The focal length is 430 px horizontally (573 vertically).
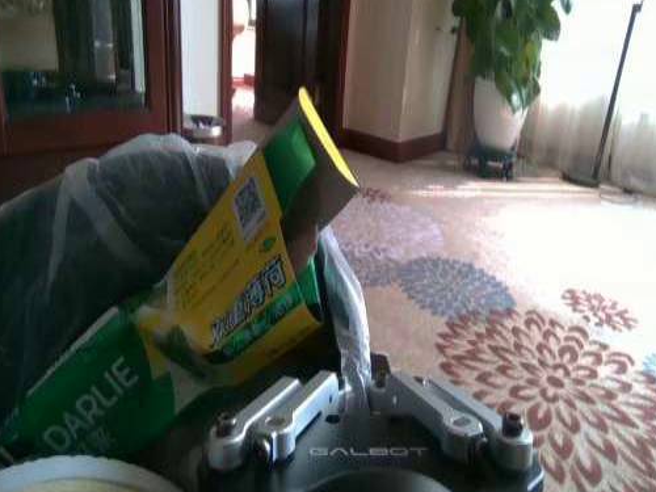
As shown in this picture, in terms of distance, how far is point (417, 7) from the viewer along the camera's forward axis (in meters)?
2.419

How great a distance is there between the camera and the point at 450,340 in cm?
113.0

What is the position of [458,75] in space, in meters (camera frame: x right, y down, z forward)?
(0.887, -0.871, 2.861)

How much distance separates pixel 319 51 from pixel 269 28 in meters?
0.497

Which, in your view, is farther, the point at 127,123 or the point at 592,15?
the point at 592,15

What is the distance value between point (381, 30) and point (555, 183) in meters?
1.250

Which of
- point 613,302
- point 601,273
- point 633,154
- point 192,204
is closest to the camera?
point 192,204

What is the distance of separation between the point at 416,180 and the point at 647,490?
165.5cm

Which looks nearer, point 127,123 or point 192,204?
point 192,204

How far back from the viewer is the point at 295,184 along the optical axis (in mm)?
171

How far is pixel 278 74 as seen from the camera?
2.949 metres

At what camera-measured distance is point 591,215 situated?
205.7 cm

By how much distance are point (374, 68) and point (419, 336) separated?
69.55 inches

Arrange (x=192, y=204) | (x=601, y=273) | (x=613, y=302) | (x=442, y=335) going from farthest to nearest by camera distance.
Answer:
(x=601, y=273), (x=613, y=302), (x=442, y=335), (x=192, y=204)

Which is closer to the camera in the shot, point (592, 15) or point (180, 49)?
point (180, 49)

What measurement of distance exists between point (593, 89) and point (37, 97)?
2.843 m

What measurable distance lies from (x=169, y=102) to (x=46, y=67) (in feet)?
1.031

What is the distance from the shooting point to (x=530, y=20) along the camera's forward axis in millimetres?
2161

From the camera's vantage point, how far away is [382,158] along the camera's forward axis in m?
2.643

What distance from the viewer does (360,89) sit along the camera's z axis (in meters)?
2.673

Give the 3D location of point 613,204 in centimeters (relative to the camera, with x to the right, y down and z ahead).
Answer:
(152.9, -16.9, 225.2)

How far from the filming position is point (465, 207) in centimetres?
200.2

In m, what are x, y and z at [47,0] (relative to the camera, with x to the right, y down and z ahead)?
(-0.714, -0.469, 1.068)
